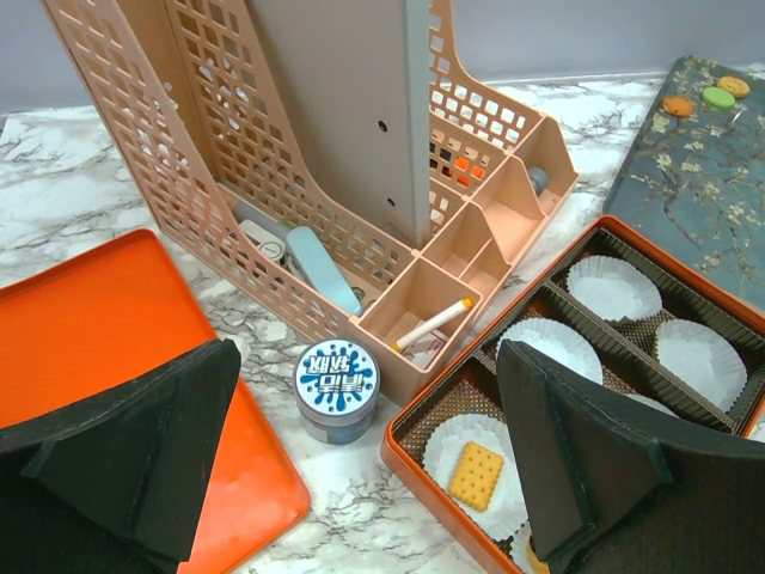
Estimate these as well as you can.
To reach the horizontal middle of the picture, the peach lattice plastic desk organiser @ (x=155, y=132) must slide right.
To get the round blue-and-white tin @ (x=336, y=385) to the position of the yellow-orange square cookie @ (x=476, y=474), move it in camera terms 107 millimetres to the right, 76 millimetres down and 29 millimetres forward.
The side of the image the round blue-and-white tin @ (x=336, y=385) must move toward to reach the flat orange plastic lid @ (x=96, y=323) is the left.
